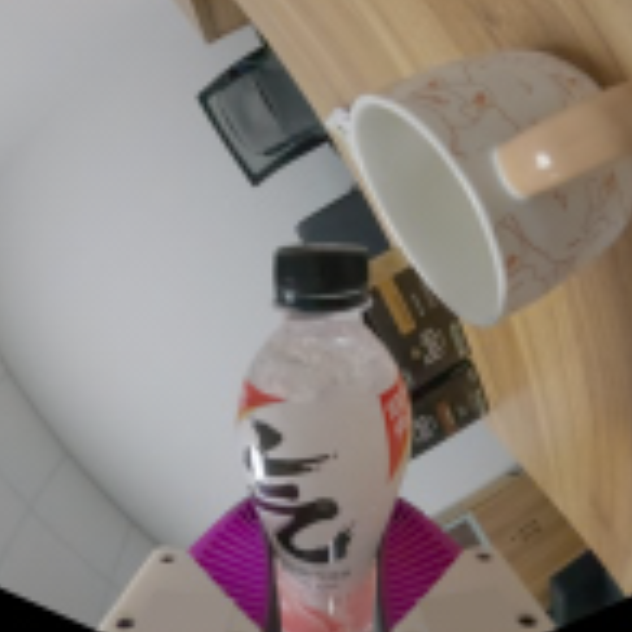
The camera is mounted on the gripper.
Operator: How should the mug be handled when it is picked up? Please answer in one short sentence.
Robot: Grasp it gently by the handle and avoid knocking its rim against anything.
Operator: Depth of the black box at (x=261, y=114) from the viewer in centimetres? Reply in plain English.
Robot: The distance between the lens and the black box at (x=261, y=114) is 101.7 cm.
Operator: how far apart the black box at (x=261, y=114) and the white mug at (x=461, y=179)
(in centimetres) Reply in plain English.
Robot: Between the black box at (x=261, y=114) and the white mug at (x=461, y=179), the distance is 112.1 cm.
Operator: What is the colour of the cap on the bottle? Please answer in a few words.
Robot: Black
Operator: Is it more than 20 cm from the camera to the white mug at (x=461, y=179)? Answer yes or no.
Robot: No.
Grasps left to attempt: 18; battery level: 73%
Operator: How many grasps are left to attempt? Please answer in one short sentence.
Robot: There are 18 grasps left to attempt.
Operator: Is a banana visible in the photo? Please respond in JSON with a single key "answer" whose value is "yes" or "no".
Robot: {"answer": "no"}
